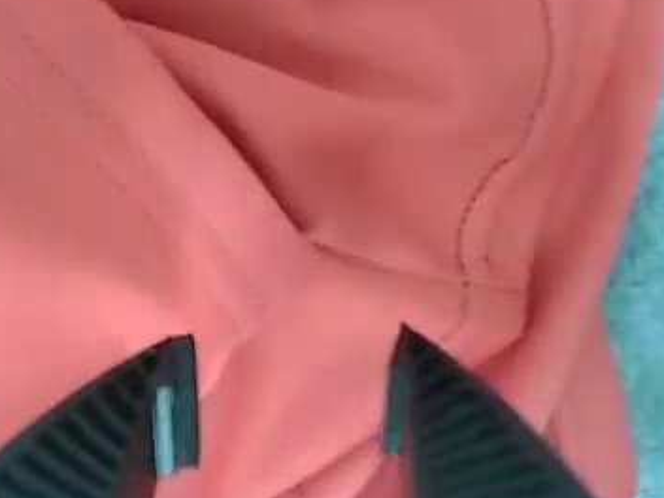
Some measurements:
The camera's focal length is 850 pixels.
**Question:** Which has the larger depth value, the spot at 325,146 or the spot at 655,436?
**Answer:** The spot at 655,436

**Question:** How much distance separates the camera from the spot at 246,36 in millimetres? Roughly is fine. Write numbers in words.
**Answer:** One hundred forty-two millimetres

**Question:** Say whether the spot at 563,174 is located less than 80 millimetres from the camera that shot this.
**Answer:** Nope

